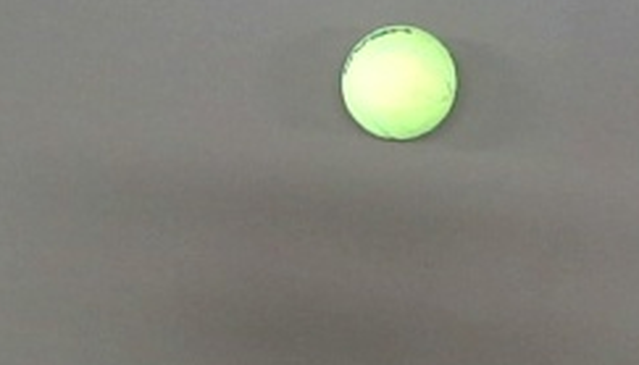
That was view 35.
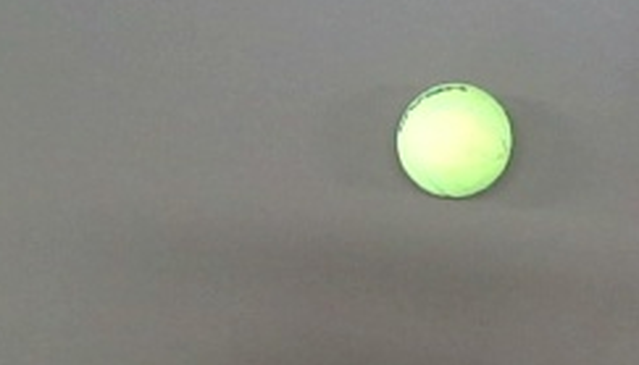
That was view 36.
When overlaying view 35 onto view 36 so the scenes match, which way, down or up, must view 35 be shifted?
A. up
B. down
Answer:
B
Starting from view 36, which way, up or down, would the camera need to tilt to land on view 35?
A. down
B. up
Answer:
A
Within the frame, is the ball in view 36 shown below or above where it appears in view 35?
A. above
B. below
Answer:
B
